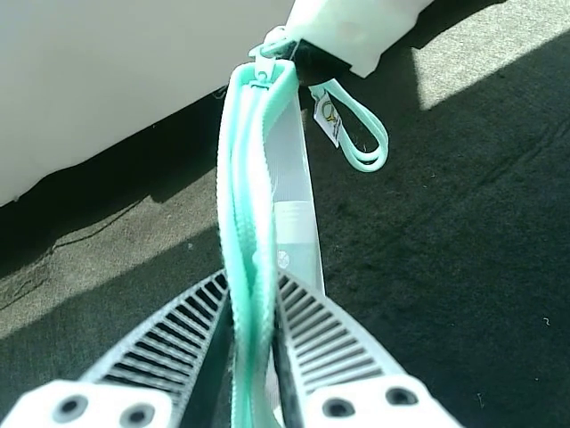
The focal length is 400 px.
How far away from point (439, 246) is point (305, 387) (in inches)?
10.69

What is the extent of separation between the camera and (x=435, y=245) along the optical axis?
0.325 m

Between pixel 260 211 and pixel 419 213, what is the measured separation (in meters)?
0.263

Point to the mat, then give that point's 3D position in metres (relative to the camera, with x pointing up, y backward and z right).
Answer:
(463, 224), at (-0.012, -0.328, 0.150)

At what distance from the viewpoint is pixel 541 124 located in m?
0.357

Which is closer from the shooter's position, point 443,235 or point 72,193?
point 443,235

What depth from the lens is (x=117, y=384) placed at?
0.081 metres

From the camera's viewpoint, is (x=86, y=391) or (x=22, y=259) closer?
(x=86, y=391)

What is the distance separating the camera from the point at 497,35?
1.466ft

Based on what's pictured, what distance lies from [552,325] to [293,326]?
0.800 feet

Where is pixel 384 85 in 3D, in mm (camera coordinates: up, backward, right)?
(143, -467, 122)

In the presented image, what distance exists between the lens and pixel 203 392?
92 millimetres

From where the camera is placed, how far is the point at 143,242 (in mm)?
445

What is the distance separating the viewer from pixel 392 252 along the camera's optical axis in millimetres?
335

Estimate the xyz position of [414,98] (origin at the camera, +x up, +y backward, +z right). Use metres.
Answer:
(0.119, -0.436, 0.147)

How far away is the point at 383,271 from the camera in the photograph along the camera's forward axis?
328mm

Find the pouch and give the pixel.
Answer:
(298, 178)

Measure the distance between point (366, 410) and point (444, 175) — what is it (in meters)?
0.327

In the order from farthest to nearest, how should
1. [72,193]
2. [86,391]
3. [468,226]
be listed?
[72,193]
[468,226]
[86,391]
